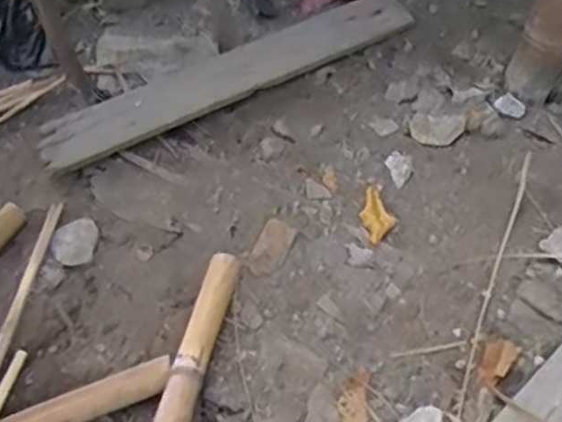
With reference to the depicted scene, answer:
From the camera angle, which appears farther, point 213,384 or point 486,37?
point 486,37

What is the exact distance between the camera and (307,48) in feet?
3.582

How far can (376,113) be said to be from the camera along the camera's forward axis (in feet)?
3.382

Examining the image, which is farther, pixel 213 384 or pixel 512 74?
pixel 512 74

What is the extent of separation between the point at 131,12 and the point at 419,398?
2.459 feet

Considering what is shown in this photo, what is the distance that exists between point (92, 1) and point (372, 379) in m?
0.775

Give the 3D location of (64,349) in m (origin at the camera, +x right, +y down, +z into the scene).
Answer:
(-0.271, 0.172, 0.909)

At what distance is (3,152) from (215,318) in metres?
0.457

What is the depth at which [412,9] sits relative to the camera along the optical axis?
1.130 m

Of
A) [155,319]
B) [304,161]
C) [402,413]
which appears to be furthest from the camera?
[304,161]

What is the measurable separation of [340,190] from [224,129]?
0.662 ft

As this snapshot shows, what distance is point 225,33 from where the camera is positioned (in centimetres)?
112.5

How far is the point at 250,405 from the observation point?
2.711 feet

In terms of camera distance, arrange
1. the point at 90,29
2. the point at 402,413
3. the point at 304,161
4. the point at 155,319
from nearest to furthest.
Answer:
the point at 402,413 < the point at 155,319 < the point at 304,161 < the point at 90,29

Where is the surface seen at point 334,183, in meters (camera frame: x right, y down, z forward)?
(0.074, -0.039, 0.977)

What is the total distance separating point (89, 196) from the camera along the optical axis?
3.319ft

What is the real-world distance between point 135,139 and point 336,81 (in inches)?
12.36

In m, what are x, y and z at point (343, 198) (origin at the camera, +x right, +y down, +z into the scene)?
(0.083, -0.017, 0.962)

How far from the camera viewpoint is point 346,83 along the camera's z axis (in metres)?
1.065

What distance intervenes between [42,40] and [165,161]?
34.2 centimetres

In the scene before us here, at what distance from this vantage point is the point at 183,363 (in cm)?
81.6

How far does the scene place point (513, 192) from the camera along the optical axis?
3.071 ft

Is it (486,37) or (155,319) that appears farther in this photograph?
(486,37)
